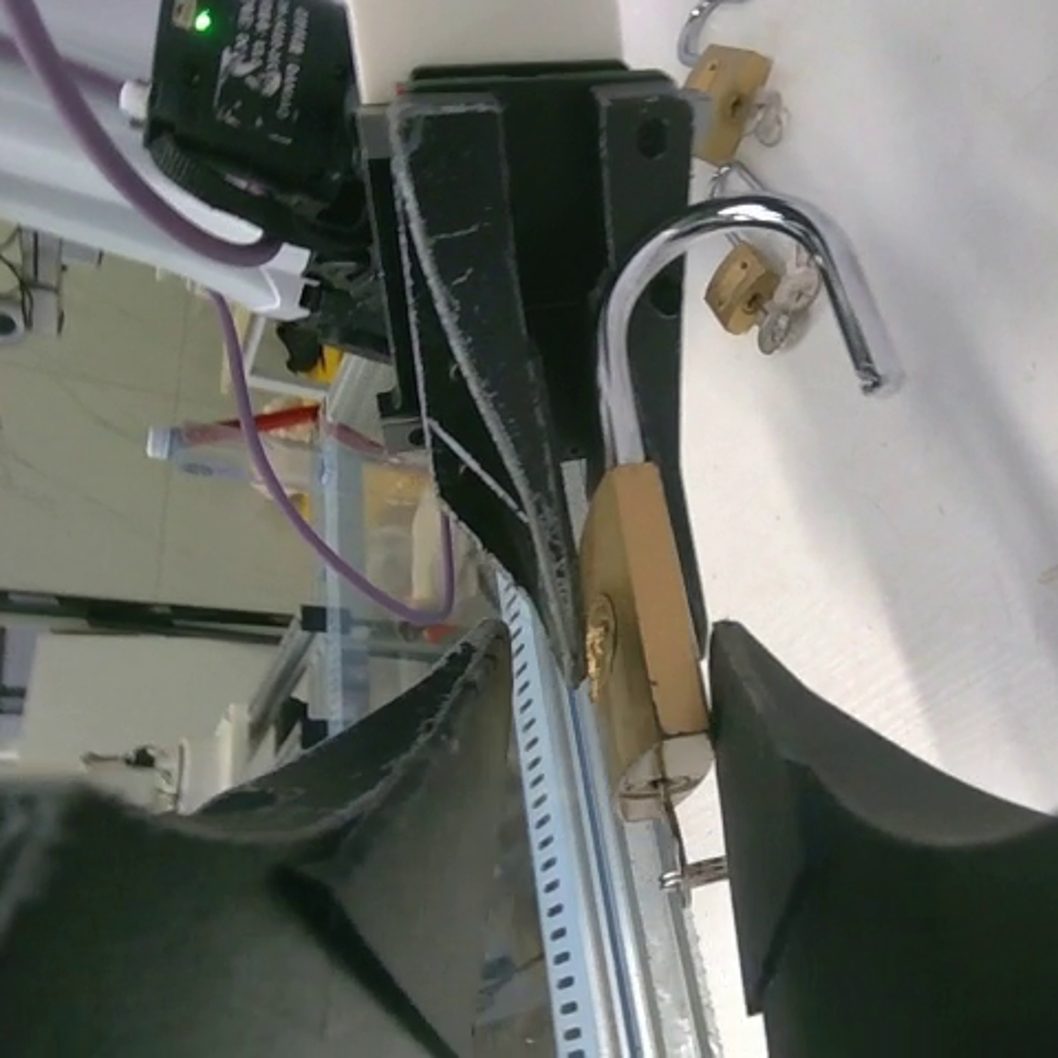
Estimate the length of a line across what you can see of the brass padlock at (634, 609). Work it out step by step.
Real span ≈ 6.3 cm
Edges: (612, 470), (667, 809)
Apparent span = √((667 − 612)² + (809 − 470)²) = 343 px
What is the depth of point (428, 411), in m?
0.208
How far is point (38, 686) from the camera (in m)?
2.374
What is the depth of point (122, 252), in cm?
40.5
